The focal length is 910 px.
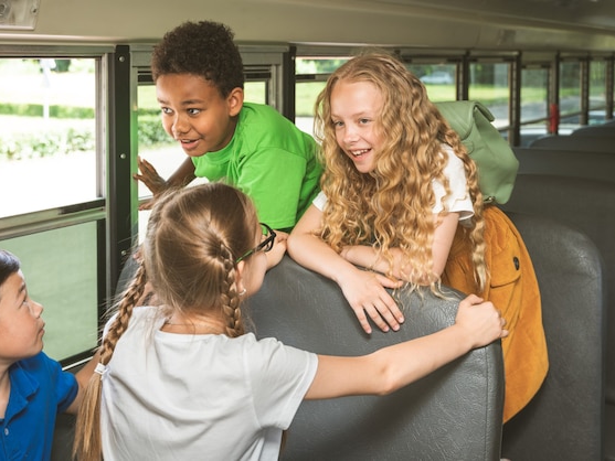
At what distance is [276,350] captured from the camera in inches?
63.9

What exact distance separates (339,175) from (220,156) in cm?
40

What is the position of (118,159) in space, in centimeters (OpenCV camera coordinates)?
(-55, -21, 265)

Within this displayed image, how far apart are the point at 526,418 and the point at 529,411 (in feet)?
0.08

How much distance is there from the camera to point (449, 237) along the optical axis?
212cm

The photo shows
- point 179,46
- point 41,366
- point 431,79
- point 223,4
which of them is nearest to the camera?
point 41,366

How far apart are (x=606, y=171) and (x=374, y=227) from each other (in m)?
1.76

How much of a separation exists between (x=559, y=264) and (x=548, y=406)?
407mm

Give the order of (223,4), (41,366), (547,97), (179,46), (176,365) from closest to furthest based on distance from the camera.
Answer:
(176,365), (41,366), (179,46), (223,4), (547,97)

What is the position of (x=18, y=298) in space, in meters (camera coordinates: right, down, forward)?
(-0.58, 0.14, 1.82)

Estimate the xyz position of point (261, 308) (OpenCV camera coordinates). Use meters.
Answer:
(-0.11, 0.19, 2.17)

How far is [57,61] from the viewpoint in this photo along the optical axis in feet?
8.12

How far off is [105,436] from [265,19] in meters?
1.70

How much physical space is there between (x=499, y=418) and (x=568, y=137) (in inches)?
128

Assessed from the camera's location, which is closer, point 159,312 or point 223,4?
point 159,312

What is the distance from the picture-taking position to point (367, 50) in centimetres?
236

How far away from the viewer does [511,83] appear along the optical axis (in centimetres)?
591

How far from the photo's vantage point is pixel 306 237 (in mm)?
2184

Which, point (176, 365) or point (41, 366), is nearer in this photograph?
point (176, 365)

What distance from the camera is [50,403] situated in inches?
76.2

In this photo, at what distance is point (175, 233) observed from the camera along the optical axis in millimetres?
1649

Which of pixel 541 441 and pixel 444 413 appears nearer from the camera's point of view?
pixel 444 413

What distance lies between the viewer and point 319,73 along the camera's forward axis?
11.9ft
